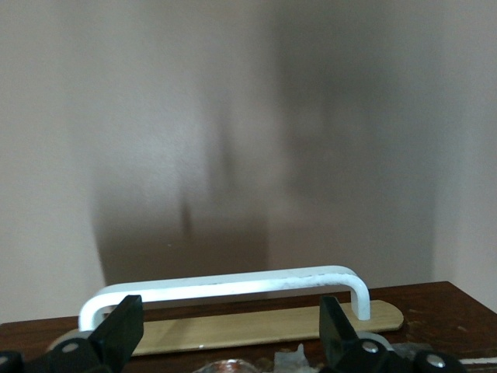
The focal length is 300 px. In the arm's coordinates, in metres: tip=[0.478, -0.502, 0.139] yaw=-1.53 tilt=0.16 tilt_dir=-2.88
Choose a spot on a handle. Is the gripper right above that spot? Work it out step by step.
Handle: pixel (225, 284)
Spot straight below the gripper: (232, 293)
Error right in the picture ≈ -0.004 m
Error up in the picture ≈ 0.006 m
Picture right, in the arm's axes = (cos(yaw), sin(yaw)) = (cos(-1.53), sin(-1.53)) = (0.041, -0.999)
Picture up, in the arm's axes = (-sin(yaw), cos(yaw)) = (0.999, 0.041)
Move = error right × picture right + error up × picture up = -0.004 × (0.041, -0.999) + 0.006 × (0.999, 0.041) = (0.006, 0.004) m
Target = tip + move = (0.478, -0.502) + (0.006, 0.004) = (0.484, -0.498) m
Distance to move = √(0.006² + 0.004²) = 0.007 m
Lined up (within 0.02 m)? 0.007 < 0.02, so yes
